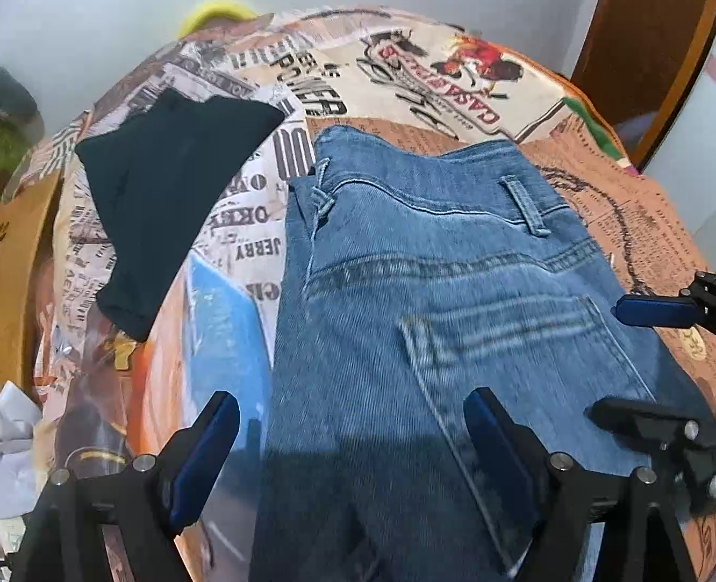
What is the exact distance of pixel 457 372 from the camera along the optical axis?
123 millimetres

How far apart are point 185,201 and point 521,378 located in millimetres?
306

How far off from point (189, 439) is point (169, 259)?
23.2cm

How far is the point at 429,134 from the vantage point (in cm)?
31.9

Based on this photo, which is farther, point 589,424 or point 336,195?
point 336,195

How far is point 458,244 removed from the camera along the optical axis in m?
0.17

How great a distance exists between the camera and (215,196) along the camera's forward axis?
255 millimetres

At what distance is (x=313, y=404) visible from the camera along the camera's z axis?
120 millimetres

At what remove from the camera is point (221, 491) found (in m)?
0.12

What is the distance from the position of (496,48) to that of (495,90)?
0.16 m

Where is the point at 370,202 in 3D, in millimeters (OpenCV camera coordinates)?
(6, -45, 164)

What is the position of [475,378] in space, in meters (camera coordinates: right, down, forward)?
(0.047, 0.034, 0.123)

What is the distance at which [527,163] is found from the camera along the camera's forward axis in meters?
0.21

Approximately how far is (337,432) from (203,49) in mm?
673

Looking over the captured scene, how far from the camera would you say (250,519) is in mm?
109

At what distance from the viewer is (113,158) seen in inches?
12.92

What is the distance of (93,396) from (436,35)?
750mm

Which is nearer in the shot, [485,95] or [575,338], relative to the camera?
[575,338]

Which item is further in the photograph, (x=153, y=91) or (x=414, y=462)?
(x=153, y=91)

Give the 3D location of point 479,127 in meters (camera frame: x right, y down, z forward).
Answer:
(0.167, -0.226, 0.393)

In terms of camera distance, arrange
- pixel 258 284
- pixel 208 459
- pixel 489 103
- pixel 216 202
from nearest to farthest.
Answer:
pixel 208 459, pixel 258 284, pixel 216 202, pixel 489 103

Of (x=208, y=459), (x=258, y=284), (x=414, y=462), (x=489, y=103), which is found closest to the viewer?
(x=208, y=459)

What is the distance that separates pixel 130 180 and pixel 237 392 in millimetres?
346
